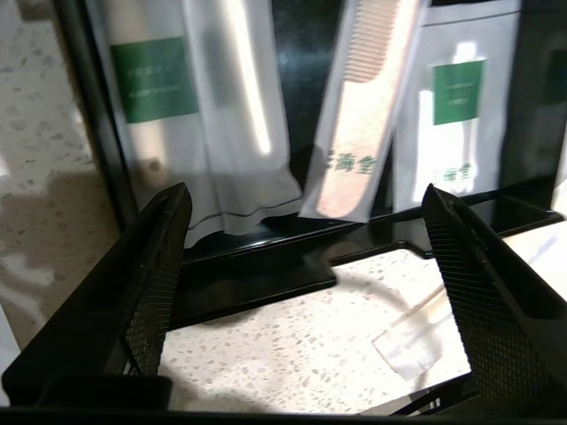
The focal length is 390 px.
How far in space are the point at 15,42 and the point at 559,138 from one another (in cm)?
25.8

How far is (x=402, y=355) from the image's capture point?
0.871 feet

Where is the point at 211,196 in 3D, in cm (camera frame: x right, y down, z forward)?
(-3.2, -0.7, 16.9)

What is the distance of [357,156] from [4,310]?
182 millimetres

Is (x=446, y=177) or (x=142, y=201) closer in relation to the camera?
(x=142, y=201)

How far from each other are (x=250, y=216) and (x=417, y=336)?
0.160 metres

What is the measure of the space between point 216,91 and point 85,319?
106 millimetres

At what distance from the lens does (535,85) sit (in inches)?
8.03

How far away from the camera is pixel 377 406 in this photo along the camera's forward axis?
0.273 meters

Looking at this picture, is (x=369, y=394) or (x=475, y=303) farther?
(x=369, y=394)

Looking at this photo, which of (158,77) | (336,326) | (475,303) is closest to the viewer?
(475,303)

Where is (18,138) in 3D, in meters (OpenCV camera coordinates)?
(-0.110, -0.031, 0.157)

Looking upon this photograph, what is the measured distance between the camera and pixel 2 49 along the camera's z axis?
0.147 metres

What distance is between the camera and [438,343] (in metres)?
0.273

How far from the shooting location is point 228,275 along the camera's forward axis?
0.176 metres

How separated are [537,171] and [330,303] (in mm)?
136

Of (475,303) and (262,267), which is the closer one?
(475,303)

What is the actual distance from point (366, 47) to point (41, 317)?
0.649ft

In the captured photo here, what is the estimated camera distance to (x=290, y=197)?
0.186 meters

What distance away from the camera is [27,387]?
60 millimetres

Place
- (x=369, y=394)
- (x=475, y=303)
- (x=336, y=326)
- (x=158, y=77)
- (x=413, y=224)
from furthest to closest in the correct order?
(x=369, y=394) > (x=336, y=326) > (x=413, y=224) > (x=158, y=77) > (x=475, y=303)

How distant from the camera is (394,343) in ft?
0.851

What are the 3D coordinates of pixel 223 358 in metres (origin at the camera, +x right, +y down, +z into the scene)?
(-0.035, 0.085, 0.221)
